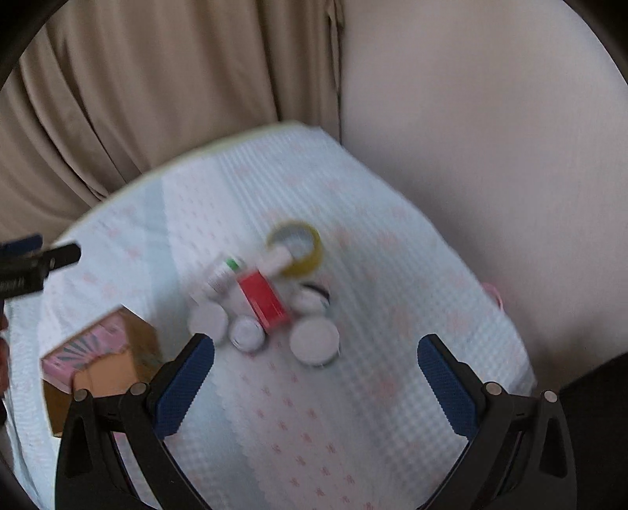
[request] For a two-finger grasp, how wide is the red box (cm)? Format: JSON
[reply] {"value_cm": 4.2}
